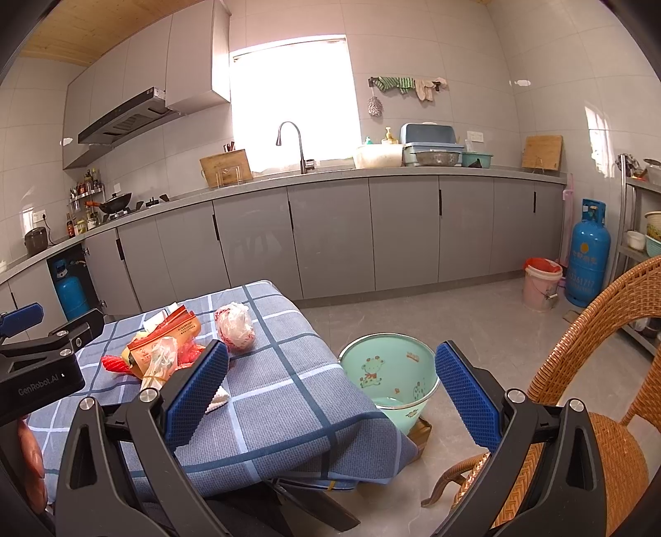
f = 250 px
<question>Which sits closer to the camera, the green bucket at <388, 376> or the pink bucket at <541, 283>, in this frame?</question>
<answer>the green bucket</answer>
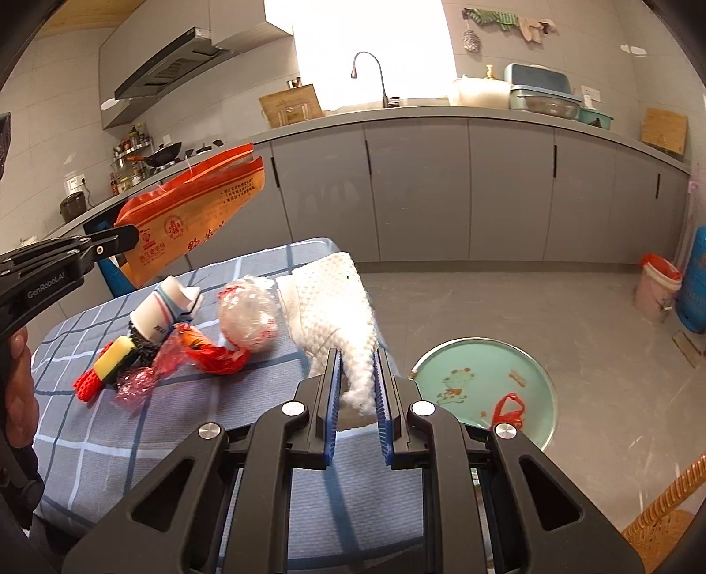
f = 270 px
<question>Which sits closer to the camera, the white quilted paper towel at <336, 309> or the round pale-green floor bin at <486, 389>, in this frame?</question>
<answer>the white quilted paper towel</answer>
